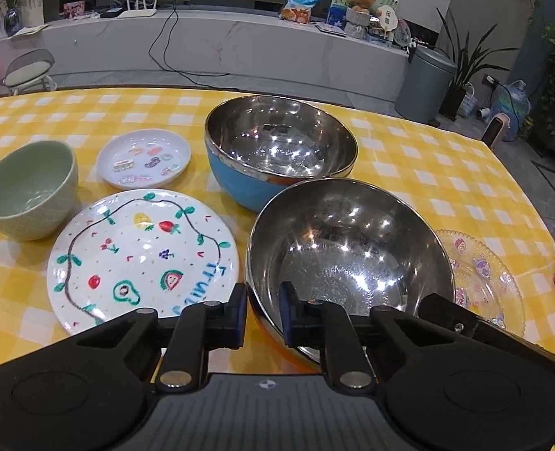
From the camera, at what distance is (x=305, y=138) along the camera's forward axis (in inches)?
10.49

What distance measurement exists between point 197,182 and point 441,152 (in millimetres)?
367

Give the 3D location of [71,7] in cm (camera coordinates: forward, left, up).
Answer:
(114.6, 120.6, 128.1)

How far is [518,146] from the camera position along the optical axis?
67.52 inches

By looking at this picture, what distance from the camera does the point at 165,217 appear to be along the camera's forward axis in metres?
0.23

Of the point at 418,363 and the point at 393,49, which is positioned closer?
the point at 418,363

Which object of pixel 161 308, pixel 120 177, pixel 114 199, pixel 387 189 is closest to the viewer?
pixel 161 308

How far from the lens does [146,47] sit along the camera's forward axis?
123.4 cm

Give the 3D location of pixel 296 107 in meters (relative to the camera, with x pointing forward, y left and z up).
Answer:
(0.263, -0.017, 0.106)

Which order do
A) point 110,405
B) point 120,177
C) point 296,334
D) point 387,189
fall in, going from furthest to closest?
point 387,189
point 120,177
point 296,334
point 110,405

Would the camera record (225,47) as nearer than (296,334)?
No

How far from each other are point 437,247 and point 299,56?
4.784ft

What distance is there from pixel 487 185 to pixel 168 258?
17.50 inches

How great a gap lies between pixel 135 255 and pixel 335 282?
14.1 cm

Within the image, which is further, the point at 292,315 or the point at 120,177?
the point at 120,177

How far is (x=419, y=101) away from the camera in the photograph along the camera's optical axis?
4.445ft

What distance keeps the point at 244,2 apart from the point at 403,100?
1006 mm

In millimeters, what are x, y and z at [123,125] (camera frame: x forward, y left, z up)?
(319, 183, 119)

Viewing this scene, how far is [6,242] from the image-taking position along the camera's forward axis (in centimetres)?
18.8

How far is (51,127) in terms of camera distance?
0.30 metres

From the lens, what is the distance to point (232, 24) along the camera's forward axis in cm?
121.3

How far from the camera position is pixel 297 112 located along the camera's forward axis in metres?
0.26

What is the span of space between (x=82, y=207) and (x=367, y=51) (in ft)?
5.07
